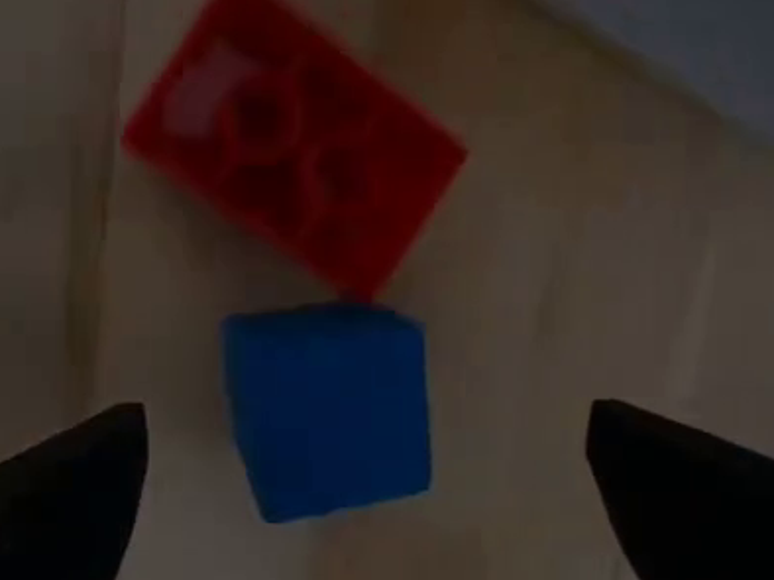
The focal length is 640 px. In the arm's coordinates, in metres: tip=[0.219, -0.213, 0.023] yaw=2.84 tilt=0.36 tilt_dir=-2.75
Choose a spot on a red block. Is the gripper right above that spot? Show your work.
Red block: pixel (293, 132)
Where the gripper would land: (371, 428)
Gap right in the picture ≈ -0.013 m
Gap up in the picture ≈ 0.049 m
Picture right, in the arm's axes = (cos(yaw), sin(yaw)) = (cos(2.84), sin(2.84)) = (-0.955, 0.297)
Picture up, in the arm's axes = (-sin(yaw), cos(yaw)) = (-0.297, -0.955)
Move = gap right × picture right + gap up × picture up = -0.013 × (-0.955, 0.297) + 0.049 × (-0.297, -0.955) = (-0.002, -0.051) m
Target = tip + move = (0.219, -0.213) + (-0.002, -0.051) = (0.217, -0.264) m
Length of the move = √((-0.002)² + (-0.051)²) = 0.051 m
Lined up (within 0.02 m)? 0.051 ≥ 0.02, so no
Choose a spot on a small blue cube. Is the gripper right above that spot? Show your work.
Small blue cube: pixel (325, 409)
Where the gripper would land: (371, 428)
Gap right in the picture ≈ -0.009 m
Gap up in the picture ≈ 0.005 m
Picture right, in the arm's axes = (cos(yaw), sin(yaw)) = (cos(2.84), sin(2.84)) = (-0.955, 0.297)
Picture up, in the arm's axes = (-sin(yaw), cos(yaw)) = (-0.297, -0.955)
Move = gap right × picture right + gap up × picture up = -0.009 × (-0.955, 0.297) + 0.005 × (-0.297, -0.955) = (0.007, -0.007) m
Target = tip + move = (0.219, -0.213) + (0.007, -0.007) = (0.226, -0.220) m
Length of the move = √(0.007² + (-0.007)²) = 0.010 m
Lined up (within 0.02 m)? 0.010 < 0.02, so yes
